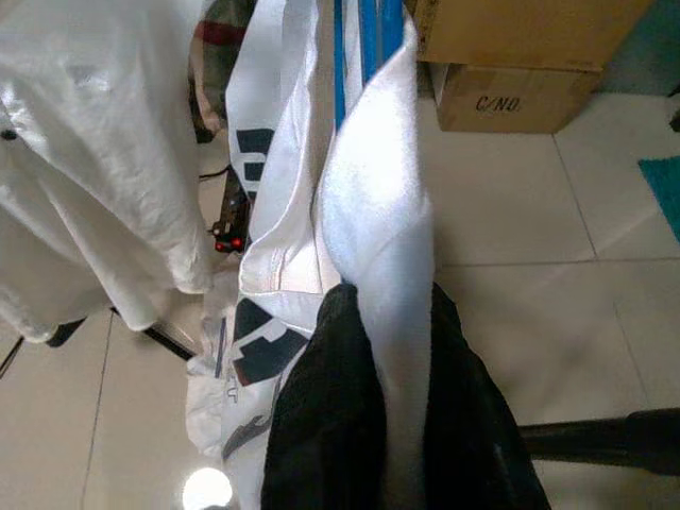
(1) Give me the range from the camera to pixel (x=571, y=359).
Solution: 86.3 cm
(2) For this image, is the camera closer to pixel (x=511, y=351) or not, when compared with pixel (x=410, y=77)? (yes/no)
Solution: no
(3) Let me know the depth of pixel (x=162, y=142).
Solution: 38.8 cm
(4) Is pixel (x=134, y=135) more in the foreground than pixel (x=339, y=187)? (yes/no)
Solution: no
